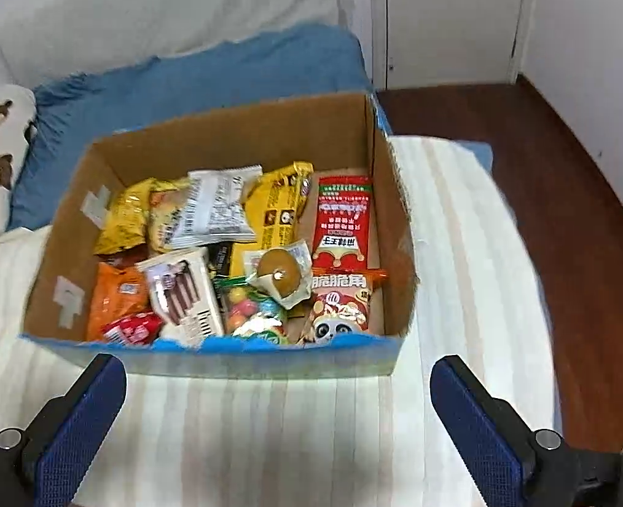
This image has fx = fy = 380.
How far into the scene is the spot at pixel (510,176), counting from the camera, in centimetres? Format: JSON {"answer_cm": 142.4}
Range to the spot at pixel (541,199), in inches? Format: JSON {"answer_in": 53.2}
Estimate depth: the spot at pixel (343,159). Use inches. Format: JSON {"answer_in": 17.2}
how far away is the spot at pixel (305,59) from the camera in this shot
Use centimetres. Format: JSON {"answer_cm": 108.6}
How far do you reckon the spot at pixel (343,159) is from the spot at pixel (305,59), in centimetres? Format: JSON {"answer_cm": 82.0}
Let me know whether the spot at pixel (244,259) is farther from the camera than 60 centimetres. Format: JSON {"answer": false}
